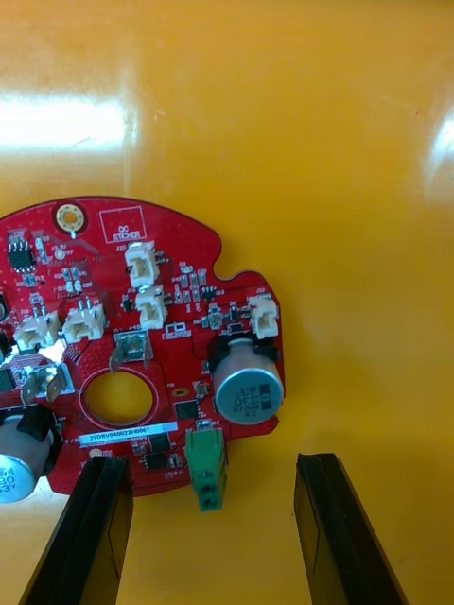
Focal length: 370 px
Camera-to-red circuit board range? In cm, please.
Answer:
9.1
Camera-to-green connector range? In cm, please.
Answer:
9.9
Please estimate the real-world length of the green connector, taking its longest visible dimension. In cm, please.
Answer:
2.2
